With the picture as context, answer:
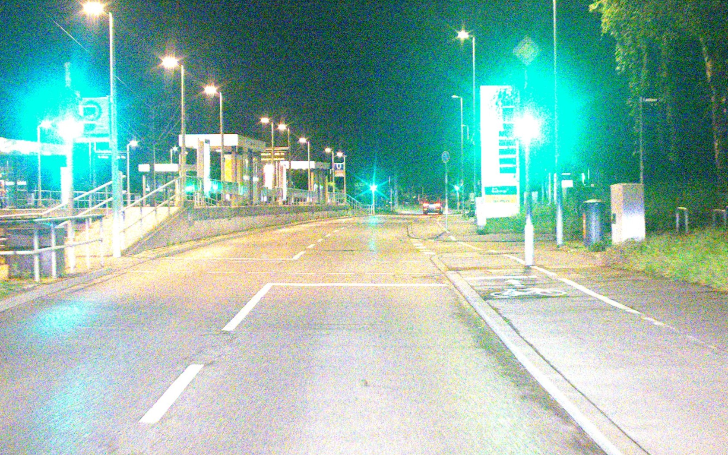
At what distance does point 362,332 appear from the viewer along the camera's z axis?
14.9 m

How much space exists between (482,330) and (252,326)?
2.38m

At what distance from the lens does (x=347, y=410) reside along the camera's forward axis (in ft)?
32.6

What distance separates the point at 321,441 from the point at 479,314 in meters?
8.75

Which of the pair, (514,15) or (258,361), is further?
(514,15)

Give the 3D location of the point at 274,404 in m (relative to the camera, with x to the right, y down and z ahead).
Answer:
(-0.62, 1.21, 10.20)

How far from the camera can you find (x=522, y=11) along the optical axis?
5254 cm

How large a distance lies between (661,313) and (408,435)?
7.62 m

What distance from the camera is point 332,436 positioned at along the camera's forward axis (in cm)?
881

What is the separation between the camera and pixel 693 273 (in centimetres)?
2055

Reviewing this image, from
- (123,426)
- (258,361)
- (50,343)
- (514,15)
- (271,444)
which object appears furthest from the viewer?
(514,15)

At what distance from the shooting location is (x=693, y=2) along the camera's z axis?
31.8 m

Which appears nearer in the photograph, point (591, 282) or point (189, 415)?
point (189, 415)

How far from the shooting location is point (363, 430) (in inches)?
357

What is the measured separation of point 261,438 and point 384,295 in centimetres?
1117

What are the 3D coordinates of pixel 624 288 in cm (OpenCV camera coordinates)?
(342, 79, 1947)

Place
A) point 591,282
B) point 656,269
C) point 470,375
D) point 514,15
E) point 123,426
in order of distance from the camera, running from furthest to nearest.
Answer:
1. point 514,15
2. point 656,269
3. point 591,282
4. point 470,375
5. point 123,426

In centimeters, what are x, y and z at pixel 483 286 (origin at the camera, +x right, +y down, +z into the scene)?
(165, 82, 2054)

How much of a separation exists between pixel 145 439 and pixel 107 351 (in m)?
4.46

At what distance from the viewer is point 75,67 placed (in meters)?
26.3

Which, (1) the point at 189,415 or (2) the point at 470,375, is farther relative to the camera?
(2) the point at 470,375

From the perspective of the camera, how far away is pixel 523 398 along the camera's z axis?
1064cm

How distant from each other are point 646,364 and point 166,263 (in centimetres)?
1636
